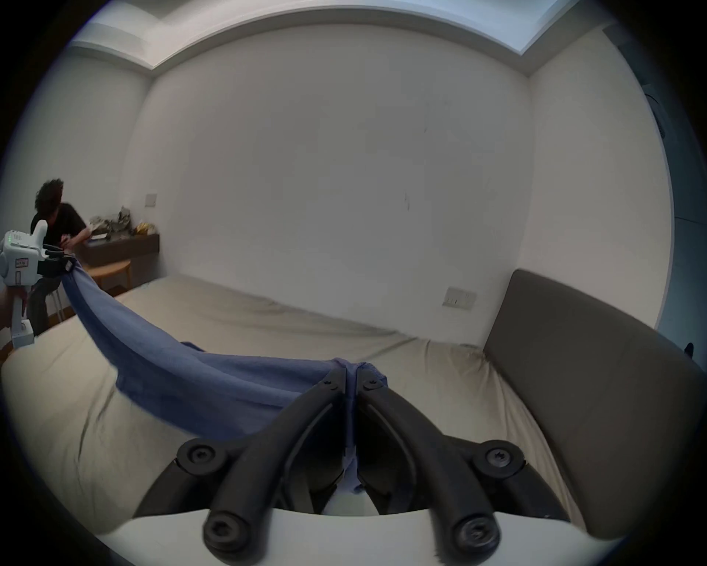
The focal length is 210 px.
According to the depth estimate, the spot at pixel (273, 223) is 38.5 inches from the camera.
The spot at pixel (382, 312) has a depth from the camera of 41.0 inches.
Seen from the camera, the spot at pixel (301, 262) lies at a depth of 40.0 inches.
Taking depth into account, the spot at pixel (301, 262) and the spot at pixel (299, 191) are 13.8 inches apart.
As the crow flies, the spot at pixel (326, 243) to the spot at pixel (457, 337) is 33.9 inches.
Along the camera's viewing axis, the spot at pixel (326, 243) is 38.6 inches out.
